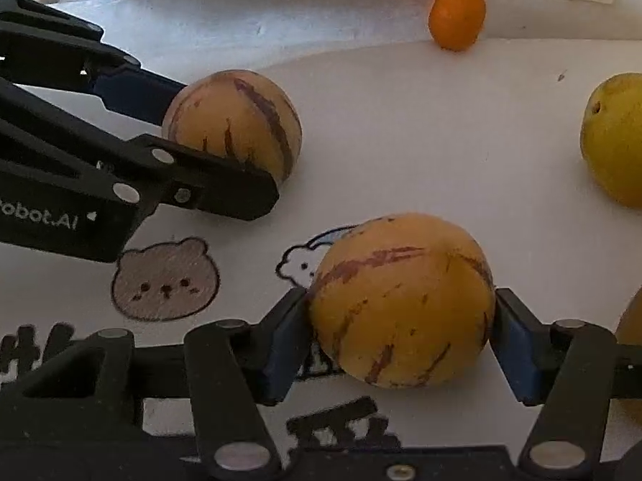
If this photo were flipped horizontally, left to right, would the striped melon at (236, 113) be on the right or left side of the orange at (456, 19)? right
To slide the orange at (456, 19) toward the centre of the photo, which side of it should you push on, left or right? right
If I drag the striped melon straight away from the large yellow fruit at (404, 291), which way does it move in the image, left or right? left
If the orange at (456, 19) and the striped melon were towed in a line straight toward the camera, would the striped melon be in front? yes
